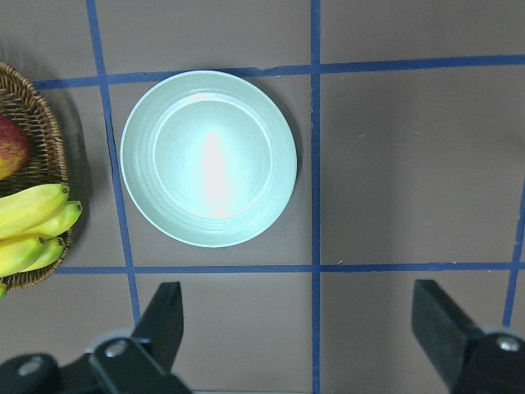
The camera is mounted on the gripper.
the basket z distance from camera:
437 mm
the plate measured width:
196 mm
